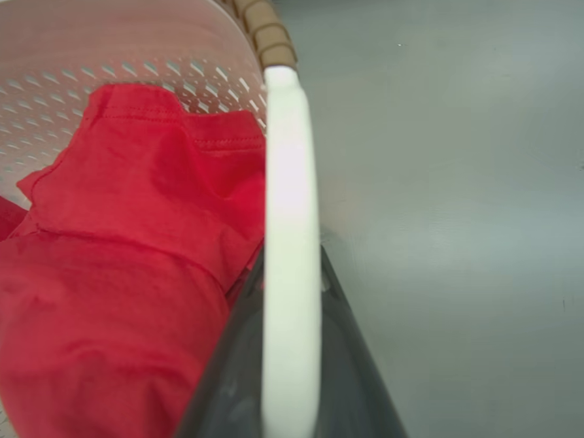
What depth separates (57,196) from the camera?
0.533 ft

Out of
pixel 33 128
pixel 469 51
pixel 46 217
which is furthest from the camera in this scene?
pixel 469 51

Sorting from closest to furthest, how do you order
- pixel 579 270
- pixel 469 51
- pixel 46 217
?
pixel 46 217 < pixel 579 270 < pixel 469 51

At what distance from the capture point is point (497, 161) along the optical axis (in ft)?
1.098

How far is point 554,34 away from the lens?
336 millimetres

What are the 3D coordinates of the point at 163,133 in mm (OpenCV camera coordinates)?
(-67, -45, 174)

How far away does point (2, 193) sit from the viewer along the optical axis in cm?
23.8

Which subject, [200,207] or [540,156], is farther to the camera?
[540,156]

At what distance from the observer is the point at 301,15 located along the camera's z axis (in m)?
0.425

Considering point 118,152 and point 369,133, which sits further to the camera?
point 369,133

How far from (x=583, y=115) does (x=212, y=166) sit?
0.374 meters

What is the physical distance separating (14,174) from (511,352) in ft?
1.430

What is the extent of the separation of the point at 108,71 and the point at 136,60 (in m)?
0.021

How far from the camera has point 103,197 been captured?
0.531ft

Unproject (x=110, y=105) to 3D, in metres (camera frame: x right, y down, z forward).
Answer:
(-0.098, -0.061, 0.181)

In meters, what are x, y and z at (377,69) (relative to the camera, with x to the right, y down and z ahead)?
(0.099, -0.174, 0.386)

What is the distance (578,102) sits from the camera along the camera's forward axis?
0.321 metres

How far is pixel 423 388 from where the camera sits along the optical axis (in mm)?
304

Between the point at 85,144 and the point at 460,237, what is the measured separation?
332mm

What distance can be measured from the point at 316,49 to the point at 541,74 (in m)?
0.250

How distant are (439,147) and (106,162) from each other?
31.9cm

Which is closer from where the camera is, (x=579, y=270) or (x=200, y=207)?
(x=200, y=207)

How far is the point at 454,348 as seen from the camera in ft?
1.029
